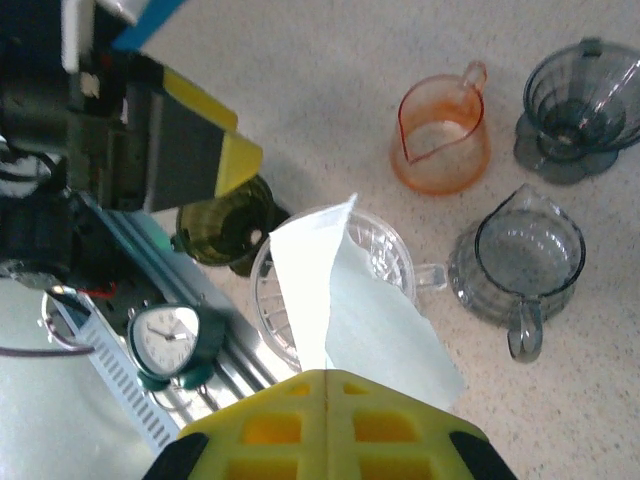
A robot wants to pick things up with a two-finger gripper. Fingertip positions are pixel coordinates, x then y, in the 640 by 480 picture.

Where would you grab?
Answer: [[394, 117], [484, 95]]

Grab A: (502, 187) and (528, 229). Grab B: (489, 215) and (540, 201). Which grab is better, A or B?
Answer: A

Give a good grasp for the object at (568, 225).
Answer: [[474, 225], [566, 297]]

